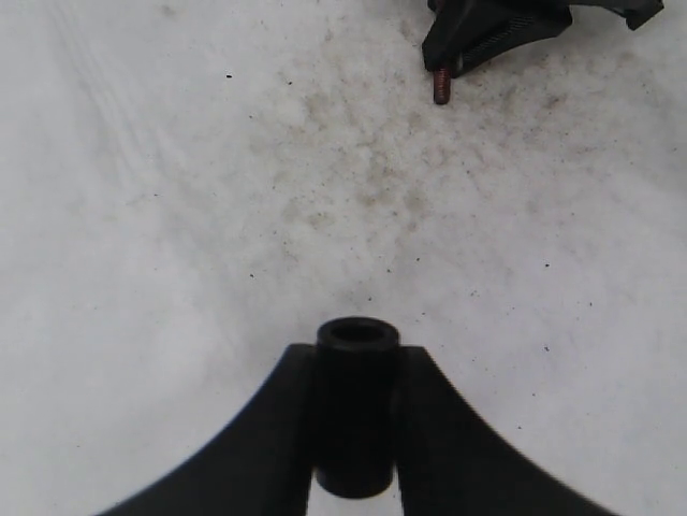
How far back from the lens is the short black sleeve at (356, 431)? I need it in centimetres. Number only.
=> 11.0
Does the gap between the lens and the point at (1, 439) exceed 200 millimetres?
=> Yes
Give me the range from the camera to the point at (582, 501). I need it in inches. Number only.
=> 2.5
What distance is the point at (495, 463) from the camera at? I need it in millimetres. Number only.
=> 72
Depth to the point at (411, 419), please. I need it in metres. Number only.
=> 0.092
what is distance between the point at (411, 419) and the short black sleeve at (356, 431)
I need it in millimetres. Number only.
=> 21
